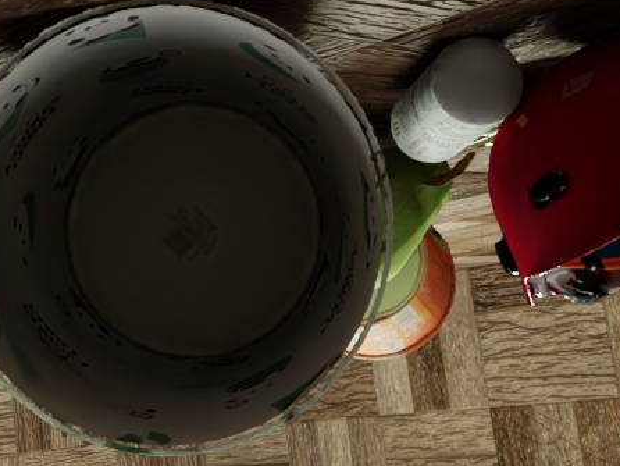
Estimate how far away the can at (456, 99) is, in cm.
86.5
